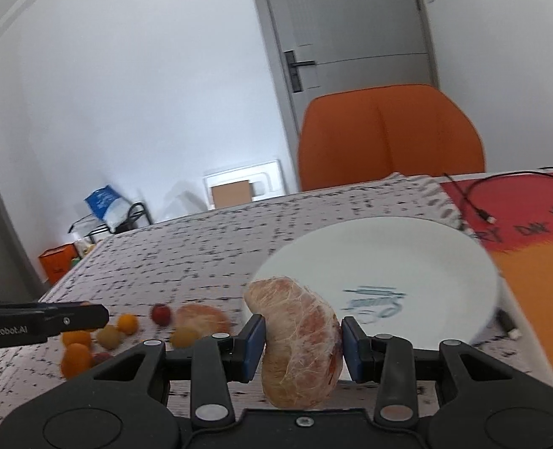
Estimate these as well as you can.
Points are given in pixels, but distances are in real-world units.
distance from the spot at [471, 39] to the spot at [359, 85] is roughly 27.0 inches
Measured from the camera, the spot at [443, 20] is 44.8 inches away.
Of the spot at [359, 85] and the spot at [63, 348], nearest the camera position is the spot at [63, 348].
